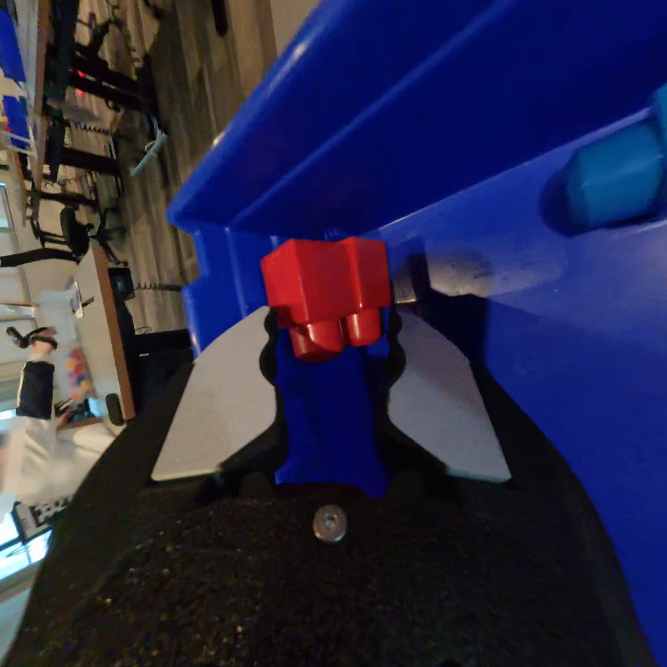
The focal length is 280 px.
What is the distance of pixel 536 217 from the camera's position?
11.9 centimetres

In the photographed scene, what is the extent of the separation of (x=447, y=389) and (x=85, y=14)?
5.03 meters

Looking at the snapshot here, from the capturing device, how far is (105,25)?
2324mm

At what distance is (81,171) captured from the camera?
3.68 metres

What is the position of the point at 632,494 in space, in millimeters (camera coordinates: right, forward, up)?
(119, 111, -64)

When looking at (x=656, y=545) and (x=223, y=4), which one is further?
(x=223, y=4)

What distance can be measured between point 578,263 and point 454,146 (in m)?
0.07

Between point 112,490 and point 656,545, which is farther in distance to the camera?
point 656,545

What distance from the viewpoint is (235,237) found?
0.450 feet

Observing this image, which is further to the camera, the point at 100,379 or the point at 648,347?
the point at 100,379

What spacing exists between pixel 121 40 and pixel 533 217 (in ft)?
12.44

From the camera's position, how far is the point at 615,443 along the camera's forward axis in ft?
0.37

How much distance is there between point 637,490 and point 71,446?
1.77 metres

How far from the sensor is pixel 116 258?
137.52 inches

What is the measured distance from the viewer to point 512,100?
8.3 cm

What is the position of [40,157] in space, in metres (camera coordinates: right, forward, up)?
(-2.179, 2.080, 1.308)

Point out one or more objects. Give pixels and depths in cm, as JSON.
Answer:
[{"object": "blue bin", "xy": [451, 119], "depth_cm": 8.8}, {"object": "light blue block", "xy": [613, 184], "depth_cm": 8.3}, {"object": "red mega block", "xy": [324, 281], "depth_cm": 11.8}]

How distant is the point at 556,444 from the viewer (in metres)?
0.12
